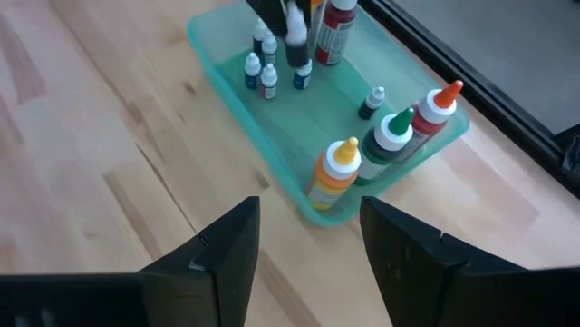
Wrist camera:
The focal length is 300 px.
<question>Looking from the bottom of the picture upward, is the red bottle at <335, 35> seen earlier than the orange bottle at <339, 160>? Answer in JSON.</question>
<answer>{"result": "no"}</answer>
<question>Sweeping left in the camera image, does the gripper travel toward or away from the small bottle at <375, 98>? Answer in JSON.</question>
<answer>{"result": "away from"}</answer>
